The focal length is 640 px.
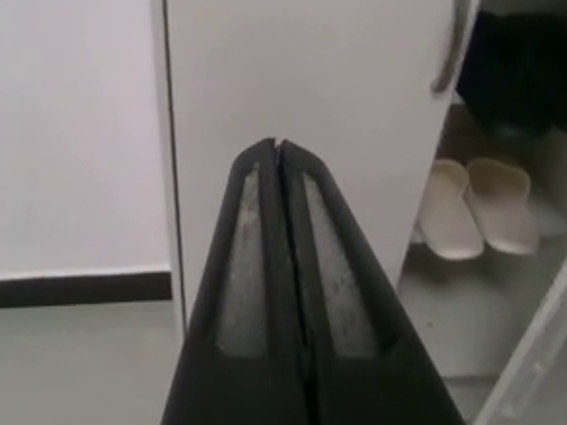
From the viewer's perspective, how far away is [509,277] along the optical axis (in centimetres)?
99.3

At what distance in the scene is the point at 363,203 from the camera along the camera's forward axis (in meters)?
0.636

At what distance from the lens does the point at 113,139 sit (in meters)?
0.871

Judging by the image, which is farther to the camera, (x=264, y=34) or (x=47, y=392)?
(x=47, y=392)

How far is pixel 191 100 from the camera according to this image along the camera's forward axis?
0.511 meters

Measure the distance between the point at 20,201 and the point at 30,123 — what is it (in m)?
0.149

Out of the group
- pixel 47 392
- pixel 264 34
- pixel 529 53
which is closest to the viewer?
pixel 264 34

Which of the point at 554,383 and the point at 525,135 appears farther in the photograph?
the point at 554,383

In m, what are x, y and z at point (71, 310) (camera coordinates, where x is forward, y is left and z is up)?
(1.077, 0.365, -0.168)

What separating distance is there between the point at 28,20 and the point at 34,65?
0.199 ft

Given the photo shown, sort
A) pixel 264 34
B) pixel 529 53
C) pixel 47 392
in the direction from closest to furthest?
pixel 264 34 → pixel 529 53 → pixel 47 392

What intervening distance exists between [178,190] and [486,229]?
41.5cm

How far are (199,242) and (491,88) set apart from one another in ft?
1.065

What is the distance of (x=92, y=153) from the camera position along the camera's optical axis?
2.894ft

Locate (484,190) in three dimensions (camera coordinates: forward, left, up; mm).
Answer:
(852, -255, 30)

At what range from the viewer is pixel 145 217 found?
0.985 meters

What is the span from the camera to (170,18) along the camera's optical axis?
45.7 cm

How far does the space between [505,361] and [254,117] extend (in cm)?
60.0

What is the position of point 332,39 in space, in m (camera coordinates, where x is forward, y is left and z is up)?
(0.500, -0.036, 0.134)

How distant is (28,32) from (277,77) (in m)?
0.394

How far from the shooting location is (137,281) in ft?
3.509

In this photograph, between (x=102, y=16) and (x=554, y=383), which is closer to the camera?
(x=102, y=16)

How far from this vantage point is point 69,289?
1060 millimetres
